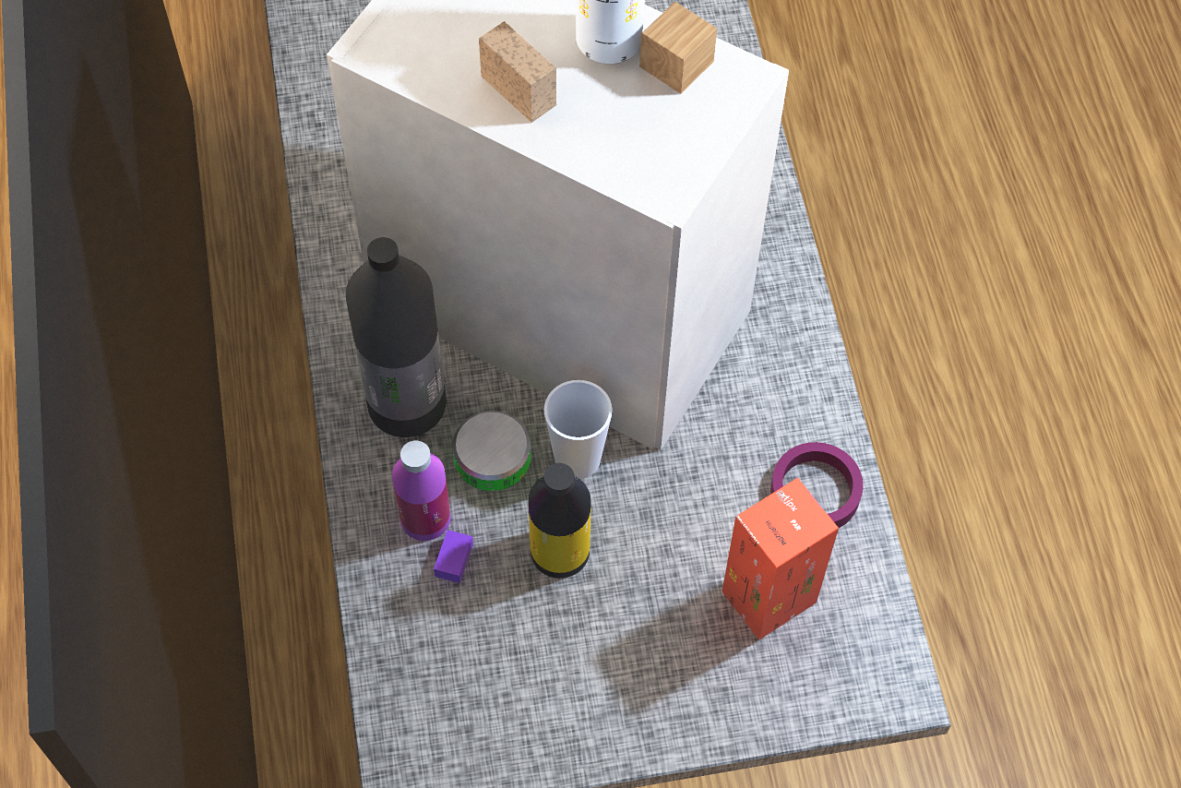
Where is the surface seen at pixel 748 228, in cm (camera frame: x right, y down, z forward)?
(16.4, -17.1, 194.9)

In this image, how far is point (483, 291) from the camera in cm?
199.2

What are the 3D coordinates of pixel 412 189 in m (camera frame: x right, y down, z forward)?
(-0.179, -0.206, 1.898)

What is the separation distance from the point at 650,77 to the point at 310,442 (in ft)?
4.80

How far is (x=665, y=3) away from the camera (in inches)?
93.83

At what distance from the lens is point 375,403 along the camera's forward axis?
2.03 m

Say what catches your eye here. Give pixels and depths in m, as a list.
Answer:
- cup (578, 419): 2.046 m

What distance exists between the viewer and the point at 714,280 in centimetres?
191.9

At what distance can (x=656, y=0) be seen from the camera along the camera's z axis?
7.826 feet

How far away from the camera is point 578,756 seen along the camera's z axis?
1.91 metres

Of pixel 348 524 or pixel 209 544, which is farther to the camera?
pixel 209 544

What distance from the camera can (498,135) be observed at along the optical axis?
1741 mm

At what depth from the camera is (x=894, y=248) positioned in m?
3.29

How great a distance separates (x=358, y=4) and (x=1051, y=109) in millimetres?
1550

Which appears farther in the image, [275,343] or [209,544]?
[275,343]

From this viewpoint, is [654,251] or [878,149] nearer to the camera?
[654,251]

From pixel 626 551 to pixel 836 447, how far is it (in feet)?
0.85

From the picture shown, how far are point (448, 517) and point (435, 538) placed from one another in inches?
1.11
